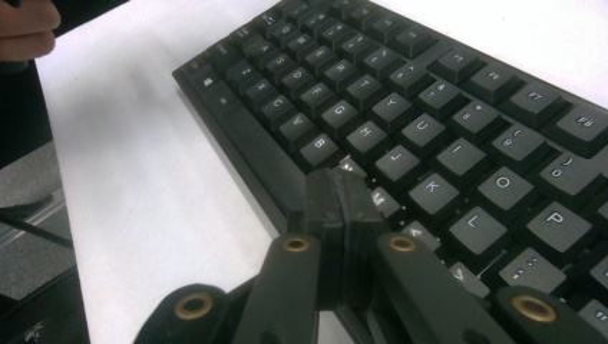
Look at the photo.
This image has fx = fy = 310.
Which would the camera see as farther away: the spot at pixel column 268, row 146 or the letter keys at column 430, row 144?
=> the spot at pixel column 268, row 146
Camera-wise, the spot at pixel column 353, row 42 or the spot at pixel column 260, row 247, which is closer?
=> the spot at pixel column 260, row 247
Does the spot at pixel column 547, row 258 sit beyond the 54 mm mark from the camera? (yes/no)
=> yes
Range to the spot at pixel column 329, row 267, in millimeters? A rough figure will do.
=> approx. 76 mm
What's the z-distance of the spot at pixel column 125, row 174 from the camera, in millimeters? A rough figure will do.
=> approx. 190 mm
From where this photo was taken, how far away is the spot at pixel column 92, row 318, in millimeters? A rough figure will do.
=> approx. 143 mm
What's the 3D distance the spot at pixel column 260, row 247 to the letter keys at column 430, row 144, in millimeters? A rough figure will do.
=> approx. 86 mm
